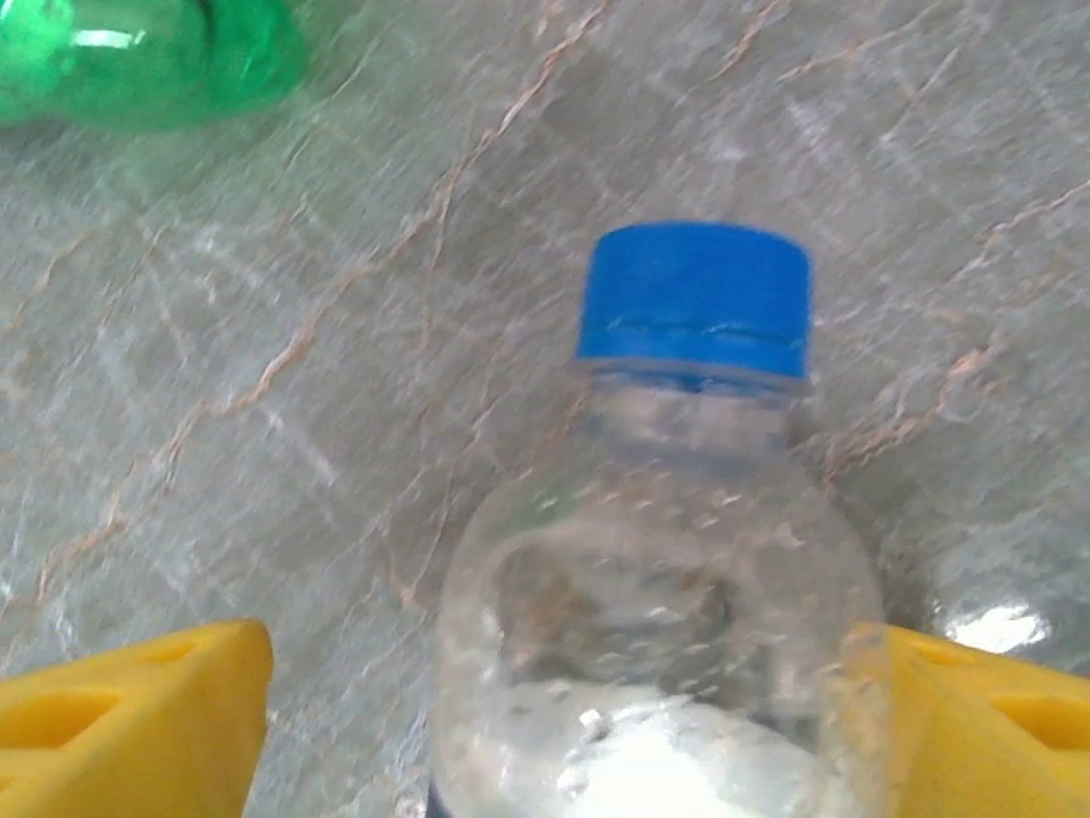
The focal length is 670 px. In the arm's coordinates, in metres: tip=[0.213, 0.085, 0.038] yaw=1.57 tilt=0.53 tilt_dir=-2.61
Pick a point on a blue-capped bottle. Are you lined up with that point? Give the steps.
Blue-capped bottle: pixel (659, 634)
Spot straight below the gripper: (597, 599)
Error right in the image ≈ 0.016 m
Error up in the image ≈ 0.009 m (measured in the arm's xy plane; from this camera angle, the point appears below the landing spot)
Image right, in the arm's axes = (cos(yaw), sin(yaw)) = (cos(1.57), sin(1.57)) = (0.001, 1.000)
Image up, in the arm's axes = (-sin(yaw), cos(yaw)) = (-1.000, 0.001)
Move = error right × image right + error up × image up = 0.016 × (0.001, 1.000) + 0.009 × (-1.000, 0.001) = (-0.009, 0.016) m
New position = tip + move = (0.213, 0.085) + (-0.009, 0.016) = (0.204, 0.101) m
Length of the move = √((-0.009)² + 0.016²) = 0.018 m
Lined up (within 0.02 m)? 0.018 < 0.02, so yes
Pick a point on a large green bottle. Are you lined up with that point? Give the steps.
Large green bottle: pixel (114, 63)
Spot straight below the gripper: (597, 599)
Error right in the image ≈ -0.065 m
Error up in the image ≈ 0.086 m
Image right, in the arm's axes = (cos(yaw), sin(yaw)) = (cos(1.57), sin(1.57)) = (0.001, 1.000)
Image up, in the arm's axes = (-sin(yaw), cos(yaw)) = (-1.000, 0.001)
Move = error right × image right + error up × image up = -0.065 × (0.001, 1.000) + 0.086 × (-1.000, 0.001) = (-0.086, -0.065) m
New position = tip + move = (0.213, 0.085) + (-0.086, -0.065) = (0.127, 0.020) m
Length of the move = √((-0.086)² + (-0.065)²) = 0.108 m
Lined up (within 0.02 m)? 0.108 ≥ 0.02, so no
